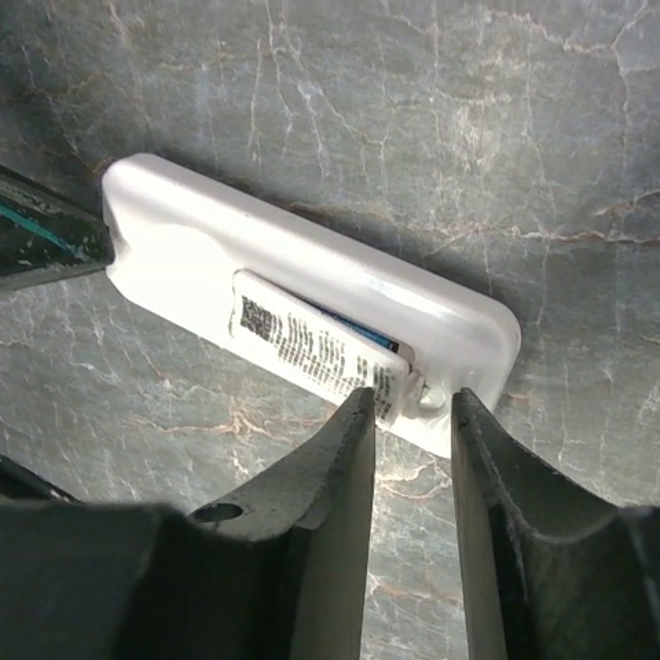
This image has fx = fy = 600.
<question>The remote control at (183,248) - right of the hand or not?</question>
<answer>no</answer>
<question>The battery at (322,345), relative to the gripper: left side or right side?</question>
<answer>Hmm, left.</answer>
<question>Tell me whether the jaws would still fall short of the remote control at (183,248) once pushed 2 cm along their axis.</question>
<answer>yes</answer>
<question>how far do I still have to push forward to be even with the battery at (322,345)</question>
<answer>1.6 cm forward.</answer>
